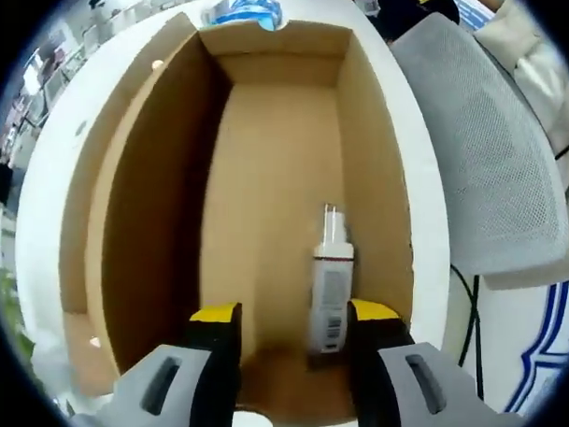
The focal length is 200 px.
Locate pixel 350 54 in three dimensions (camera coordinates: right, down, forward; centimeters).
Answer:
(6.0, -15.2, 13.5)

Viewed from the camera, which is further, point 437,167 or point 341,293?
point 437,167

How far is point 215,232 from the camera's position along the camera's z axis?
0.522 feet

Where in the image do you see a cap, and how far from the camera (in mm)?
(334,225), 139 mm

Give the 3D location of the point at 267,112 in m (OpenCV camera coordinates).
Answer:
(-0.019, -0.106, 0.188)

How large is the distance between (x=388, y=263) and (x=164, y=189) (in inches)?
6.16

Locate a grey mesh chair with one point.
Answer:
(498,152)

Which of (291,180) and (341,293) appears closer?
(341,293)

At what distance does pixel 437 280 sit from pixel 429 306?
2.8 centimetres

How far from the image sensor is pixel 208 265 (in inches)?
6.00

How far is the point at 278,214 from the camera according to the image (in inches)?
6.44

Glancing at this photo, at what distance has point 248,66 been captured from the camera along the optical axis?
0.568 feet

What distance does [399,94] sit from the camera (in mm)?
210

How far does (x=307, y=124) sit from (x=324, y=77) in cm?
7.1

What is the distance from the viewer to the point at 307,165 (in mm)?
175

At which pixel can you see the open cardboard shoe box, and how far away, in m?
(269, 115), 0.188 m

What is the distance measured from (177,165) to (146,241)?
6.7cm

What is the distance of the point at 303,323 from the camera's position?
0.142m

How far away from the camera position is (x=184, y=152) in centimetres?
15.0

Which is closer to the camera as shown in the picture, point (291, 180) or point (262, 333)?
point (262, 333)
